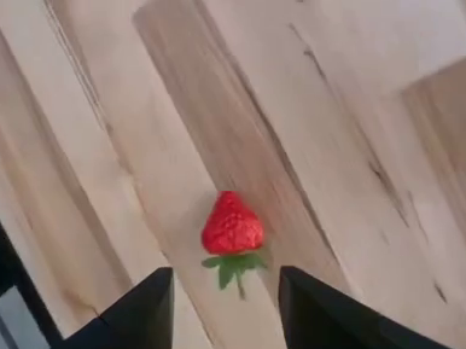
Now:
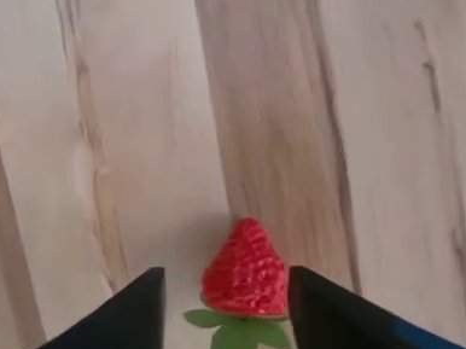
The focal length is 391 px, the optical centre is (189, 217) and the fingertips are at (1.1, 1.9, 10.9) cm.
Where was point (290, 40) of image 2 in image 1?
[215, 68]
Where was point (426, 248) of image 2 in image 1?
[354, 179]
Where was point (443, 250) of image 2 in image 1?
[367, 177]
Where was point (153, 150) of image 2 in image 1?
[162, 164]
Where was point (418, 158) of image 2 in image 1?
[324, 118]
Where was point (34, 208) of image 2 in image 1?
[111, 220]
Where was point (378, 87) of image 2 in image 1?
[280, 78]
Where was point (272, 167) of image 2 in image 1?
[233, 154]
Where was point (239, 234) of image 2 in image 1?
[221, 203]
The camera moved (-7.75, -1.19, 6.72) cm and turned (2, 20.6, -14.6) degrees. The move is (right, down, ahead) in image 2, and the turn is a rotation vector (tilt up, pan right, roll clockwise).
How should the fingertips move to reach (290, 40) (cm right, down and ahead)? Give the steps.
Match in image 1: (215, 68)
Lens distortion: small
Without the rotation = (215, 68) rotated by (-2, -20.6, 14.6) degrees = (110, 73)
Disparity in x = 110 - 290 = -180 px
Pixels from centre = 110 - 189 = -79 px
Depth = (focal length × move right - pixels from centre × move ahead) / disparity = (391 × (-7.75) - (-79) × 6.72) / (-180) = (-3030.25 - (-530.88)) / (-180) = -2499.37 / (-180) = 13.9 cm
Right of the camera = (x - centre x) × depth / focal length = (290 - 189) × 13.9 / 391 = 3.6 cm
Down from the camera = (y - centre y) × depth / focal length = (40 - 217) × 13.9 / 391 = -6.3 cm
Offset = (right, down, depth) - fingertips = (3.6, -6.3, 13.9) - (1.1, 1.9, 10.9) = (2.5, -8.2, 3.0) cm
Between the fingers? no
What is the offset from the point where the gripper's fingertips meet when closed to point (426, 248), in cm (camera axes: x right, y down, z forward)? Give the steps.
Match in image 1: (354, 179)
Lens distortion: small
Without the rotation = (354, 179) rotated by (-2, -20.6, 14.6) degrees = (208, 217)
Disparity in x = 208 - 426 = -218 px
Pixels from centre = 208 - 189 = 19 px
Depth = (focal length × move right - pixels from centre × move ahead) / disparity = (391 × (-7.75) - 19 × 6.72) / (-218) = (-3030.25 - 127.68) / (-218) = -3157.93 / (-218) = 14.5 cm
Right of the camera = (x - centre x) × depth / focal length = (426 - 189) × 14.5 / 391 = 8.8 cm
Down from the camera = (y - centre y) × depth / focal length = (248 - 217) × 14.5 / 391 = 1.1 cm
Offset = (right, down, depth) - fingertips = (8.8, 1.1, 14.5) - (1.1, 1.9, 10.9) = (7.7, -0.8, 3.6) cm
Between the fingers? no
